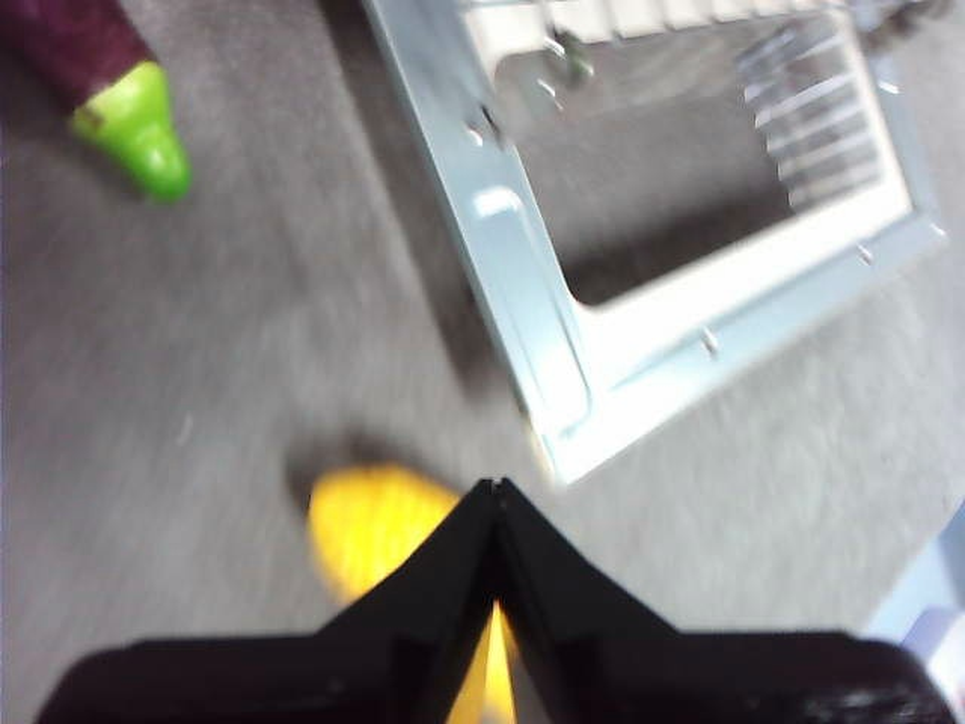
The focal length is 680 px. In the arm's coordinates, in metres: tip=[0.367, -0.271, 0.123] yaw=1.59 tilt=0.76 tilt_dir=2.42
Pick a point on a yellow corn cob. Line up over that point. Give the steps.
Yellow corn cob: pixel (371, 522)
Spot straight below the gripper: (346, 513)
Gap right in the image ≈ 0.007 m
Gap up in the image ≈ -0.003 m
Image right, in the arm's axes = (cos(yaw), sin(yaw)) = (cos(1.59), sin(1.59)) = (-0.019, 1.000)
Image up, in the arm's axes = (-sin(yaw), cos(yaw)) = (-1.000, -0.019)
Move = gap right × image right + gap up × image up = 0.007 × (-0.019, 1.000) + (-0.003) × (-1.000, -0.019) = (0.003, 0.007) m
New position = tip + move = (0.367, -0.271) + (0.003, 0.007) = (0.370, -0.264) m
Length of the move = √(0.003² + 0.007²) = 0.008 m
Already lined up (within 0.02 m)? 0.008 < 0.02, so yes
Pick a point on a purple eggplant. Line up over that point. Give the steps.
Purple eggplant: pixel (106, 59)
Spot straight below the gripper: (346, 513)
Gap right in the image ≈ -0.066 m
Gap up in the image ≈ 0.110 m
Image right, in the arm's axes = (cos(yaw), sin(yaw)) = (cos(1.59), sin(1.59)) = (-0.019, 1.000)
Image up, in the arm's axes = (-sin(yaw), cos(yaw)) = (-1.000, -0.019)
Move = gap right × image right + gap up × image up = -0.066 × (-0.019, 1.000) + 0.110 × (-1.000, -0.019) = (-0.109, -0.068) m
New position = tip + move = (0.367, -0.271) + (-0.109, -0.068) = (0.258, -0.339) m
Length of the move = √((-0.109)² + (-0.068)²) = 0.128 m
Already lined up (within 0.02 m)? 0.128 ≥ 0.02, so no
